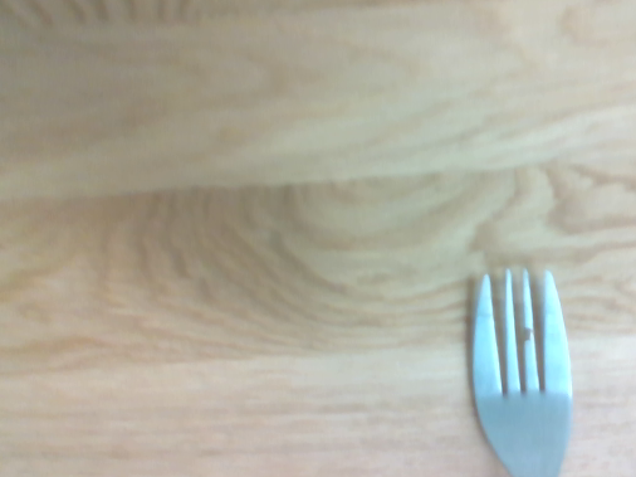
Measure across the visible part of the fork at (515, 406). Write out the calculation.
True size: about 2.7 cm
Opposite edges: (477, 406), (571, 406)
Size in the image = 571 - 477 = 94 px
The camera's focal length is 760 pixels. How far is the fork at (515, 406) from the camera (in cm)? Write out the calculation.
Depth = focal length * true size / size in the image = 760 * 2.7 / 94 = 21.8 cm
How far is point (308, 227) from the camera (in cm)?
22.3
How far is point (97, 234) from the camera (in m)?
0.222
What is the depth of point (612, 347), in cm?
22.3
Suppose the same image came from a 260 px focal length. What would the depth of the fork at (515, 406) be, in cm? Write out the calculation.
Depth = focal length * true size / size in the image = 260 * 2.7 / 94 = 7.5 cm
